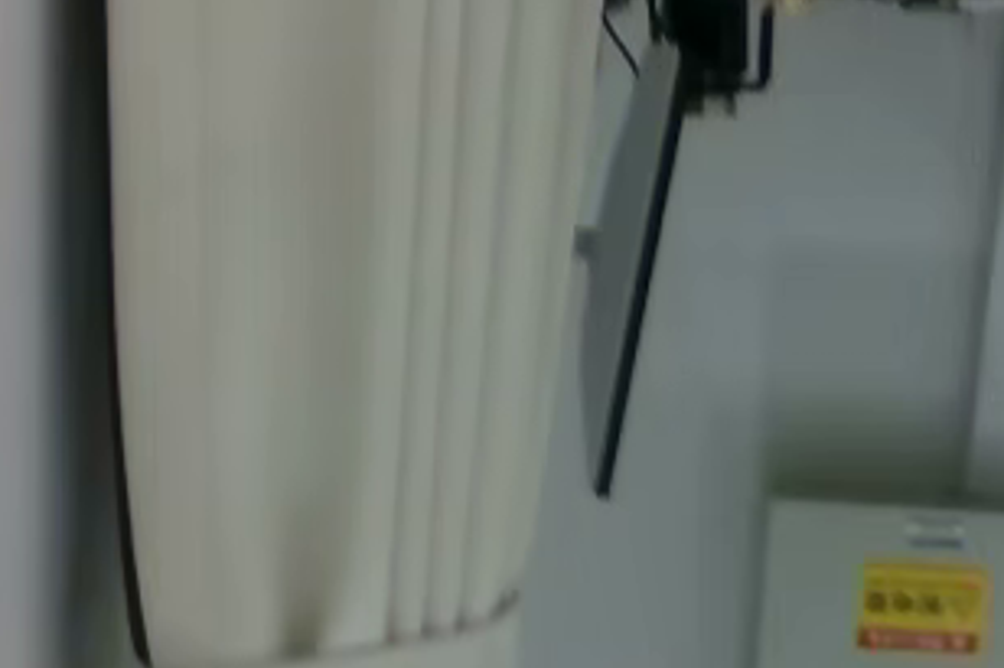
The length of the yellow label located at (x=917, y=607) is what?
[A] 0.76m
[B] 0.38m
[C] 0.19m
[C]
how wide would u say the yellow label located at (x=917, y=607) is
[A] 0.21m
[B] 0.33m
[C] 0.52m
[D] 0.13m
[D]
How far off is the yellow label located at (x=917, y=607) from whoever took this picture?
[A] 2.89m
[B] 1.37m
[A]
